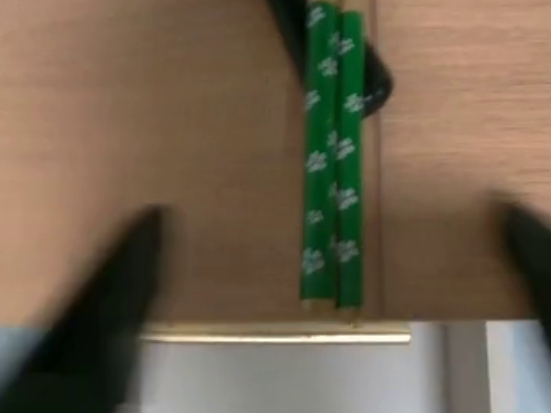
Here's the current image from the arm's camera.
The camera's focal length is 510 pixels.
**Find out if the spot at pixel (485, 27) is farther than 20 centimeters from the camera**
no

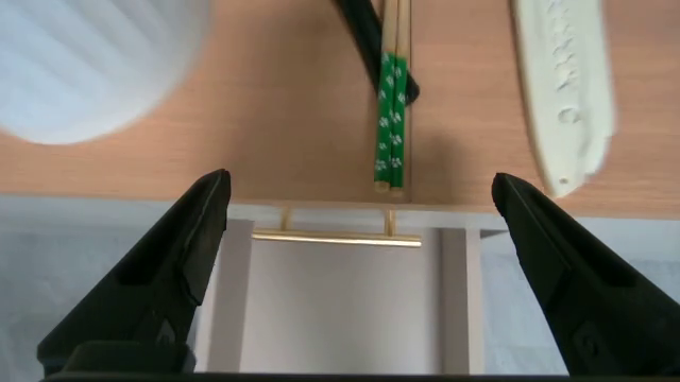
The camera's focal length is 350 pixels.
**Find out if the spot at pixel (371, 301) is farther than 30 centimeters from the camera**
yes

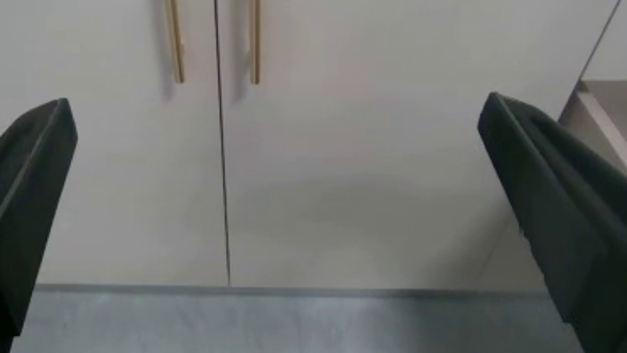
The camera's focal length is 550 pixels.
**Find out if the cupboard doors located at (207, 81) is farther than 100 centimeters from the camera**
no

